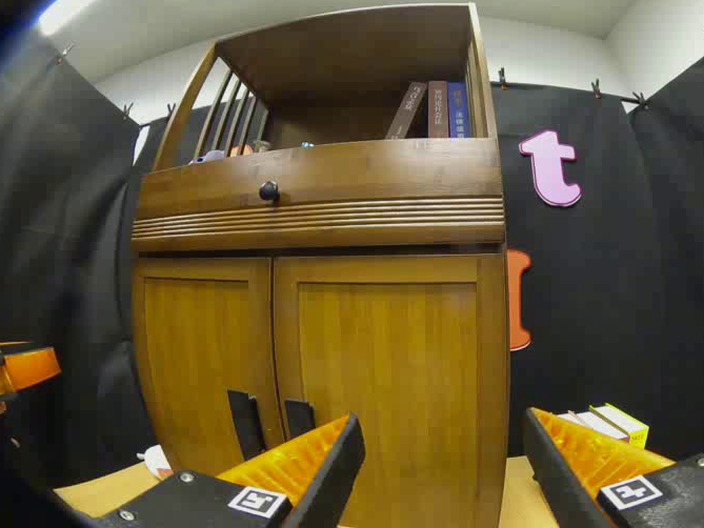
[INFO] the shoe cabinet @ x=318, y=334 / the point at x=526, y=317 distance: 0.556 meters
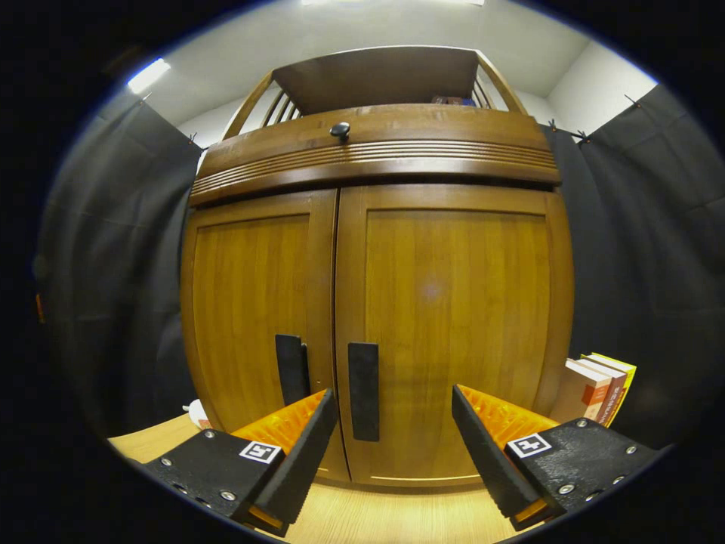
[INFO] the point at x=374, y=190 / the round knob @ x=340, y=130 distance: 0.093 meters
